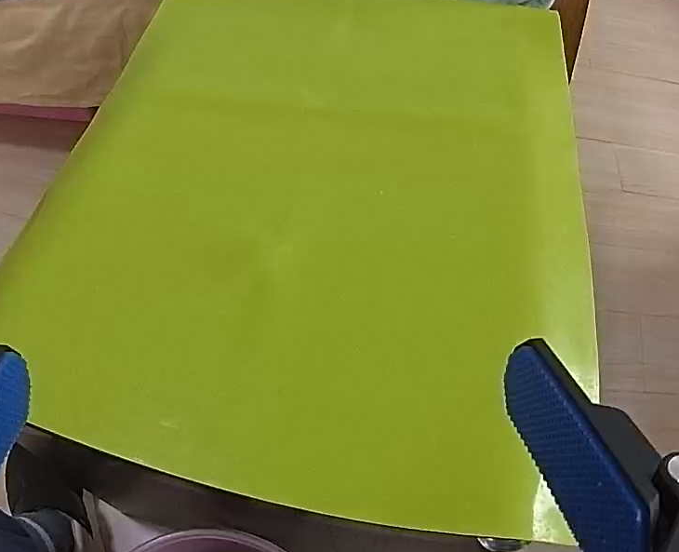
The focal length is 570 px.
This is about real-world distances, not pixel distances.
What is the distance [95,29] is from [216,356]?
0.653m

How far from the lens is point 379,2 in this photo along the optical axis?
0.625 meters

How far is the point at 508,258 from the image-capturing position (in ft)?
1.371

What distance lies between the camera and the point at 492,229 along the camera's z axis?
0.434 m

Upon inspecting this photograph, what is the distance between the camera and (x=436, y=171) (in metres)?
0.468

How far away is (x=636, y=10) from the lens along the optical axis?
1352mm

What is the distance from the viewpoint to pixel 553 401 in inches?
3.90

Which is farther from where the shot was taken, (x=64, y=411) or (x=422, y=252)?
(x=422, y=252)

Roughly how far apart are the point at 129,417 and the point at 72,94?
762 mm

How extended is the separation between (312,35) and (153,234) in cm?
30.1

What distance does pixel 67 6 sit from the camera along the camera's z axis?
2.407ft

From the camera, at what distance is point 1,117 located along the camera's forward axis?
1121mm

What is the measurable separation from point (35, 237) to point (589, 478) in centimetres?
45.8

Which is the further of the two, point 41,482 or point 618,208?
point 618,208

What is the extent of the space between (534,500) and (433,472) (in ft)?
0.215

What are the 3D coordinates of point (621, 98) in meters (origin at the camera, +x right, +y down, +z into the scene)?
(0.638, -0.364, 1.117)

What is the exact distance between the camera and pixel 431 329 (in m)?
0.384

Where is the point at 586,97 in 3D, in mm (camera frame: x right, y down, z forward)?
(545, -362, 1114)

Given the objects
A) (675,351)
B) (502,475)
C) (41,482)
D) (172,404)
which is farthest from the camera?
(675,351)

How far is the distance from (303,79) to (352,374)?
1.025ft

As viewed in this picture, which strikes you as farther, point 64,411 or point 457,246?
point 457,246

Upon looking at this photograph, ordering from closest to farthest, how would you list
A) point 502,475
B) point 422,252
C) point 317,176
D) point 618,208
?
point 502,475 < point 422,252 < point 317,176 < point 618,208

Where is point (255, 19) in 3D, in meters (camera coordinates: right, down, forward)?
(-0.093, -0.295, 0.607)
